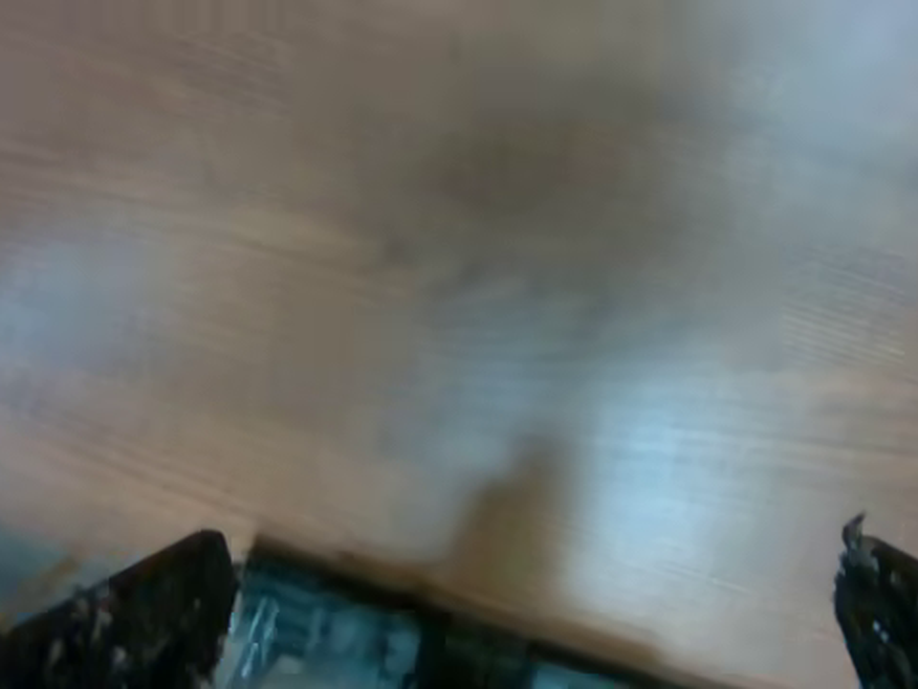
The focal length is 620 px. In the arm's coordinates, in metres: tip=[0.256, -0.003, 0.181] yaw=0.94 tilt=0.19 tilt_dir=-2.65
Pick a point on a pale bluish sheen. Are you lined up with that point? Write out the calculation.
Pale bluish sheen: at (693, 477)
Spot straight below the gripper: (612, 265)
Offset right in the image ≈ 0.045 m
Offset up in the image ≈ -0.104 m
Image right, in the arm's axes = (cos(yaw), sin(yaw)) = (cos(0.94), sin(0.94)) = (0.590, 0.808)
Image up, in the arm's axes = (-sin(yaw), cos(yaw)) = (-0.808, 0.590)
Move = offset right × image right + offset up × image up = 0.045 × (0.590, 0.808) + (-0.104) × (-0.808, 0.590) = (0.111, -0.025) m
Goal = tip + move = (0.256, -0.003) + (0.111, -0.025) = (0.367, -0.028) m
Distance to move = √(0.111² + (-0.025)²) = 0.114 m
Lined up (within 0.02 m)? 0.114 ≥ 0.02, so no
